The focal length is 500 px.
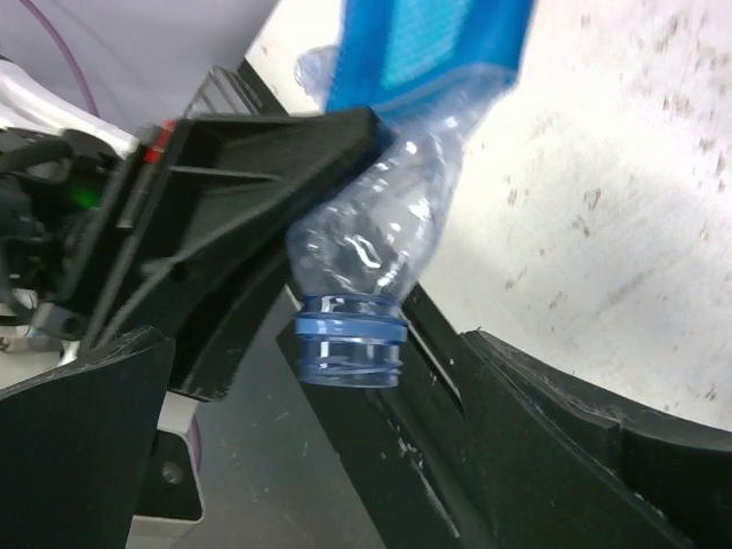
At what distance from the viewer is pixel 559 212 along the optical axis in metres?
0.391

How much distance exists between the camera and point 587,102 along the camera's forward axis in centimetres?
38.8

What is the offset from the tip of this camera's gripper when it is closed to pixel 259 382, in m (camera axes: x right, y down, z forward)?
(-0.105, 0.104, 0.406)

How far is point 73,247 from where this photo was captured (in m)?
0.208

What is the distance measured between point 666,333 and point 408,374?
0.643 ft

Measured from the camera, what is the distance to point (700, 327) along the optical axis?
1.085ft

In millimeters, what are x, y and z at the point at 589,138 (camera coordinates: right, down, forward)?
(166, -101, 384)

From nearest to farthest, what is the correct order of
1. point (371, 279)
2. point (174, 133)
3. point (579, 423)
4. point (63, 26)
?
point (579, 423), point (371, 279), point (174, 133), point (63, 26)

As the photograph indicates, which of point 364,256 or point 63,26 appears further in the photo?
point 63,26

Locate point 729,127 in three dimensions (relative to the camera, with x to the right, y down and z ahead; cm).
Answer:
(23.0, -9.4, 33.5)

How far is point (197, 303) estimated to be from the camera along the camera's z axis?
17.0 centimetres

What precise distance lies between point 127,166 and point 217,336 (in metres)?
0.074

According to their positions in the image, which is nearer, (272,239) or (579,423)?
(579,423)

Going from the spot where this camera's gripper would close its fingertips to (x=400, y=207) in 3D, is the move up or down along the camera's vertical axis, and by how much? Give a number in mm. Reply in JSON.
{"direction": "up", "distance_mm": 37}

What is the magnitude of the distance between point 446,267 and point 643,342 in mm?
158

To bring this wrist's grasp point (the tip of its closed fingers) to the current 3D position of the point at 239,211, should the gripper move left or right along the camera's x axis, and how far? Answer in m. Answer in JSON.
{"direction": "left", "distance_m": 0.027}

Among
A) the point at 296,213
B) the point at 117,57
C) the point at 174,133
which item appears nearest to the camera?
the point at 296,213

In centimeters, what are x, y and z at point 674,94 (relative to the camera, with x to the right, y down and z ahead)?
(20.9, -12.3, 35.5)

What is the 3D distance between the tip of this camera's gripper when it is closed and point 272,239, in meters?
0.039

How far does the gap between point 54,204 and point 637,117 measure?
1.242 ft

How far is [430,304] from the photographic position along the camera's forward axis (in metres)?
0.447

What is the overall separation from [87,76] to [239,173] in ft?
1.925

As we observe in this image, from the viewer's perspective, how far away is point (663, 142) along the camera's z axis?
1.166ft

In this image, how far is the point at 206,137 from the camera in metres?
0.186

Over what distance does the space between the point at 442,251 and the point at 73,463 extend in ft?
1.258

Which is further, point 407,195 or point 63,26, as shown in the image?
point 63,26

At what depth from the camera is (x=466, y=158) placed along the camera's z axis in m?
0.443
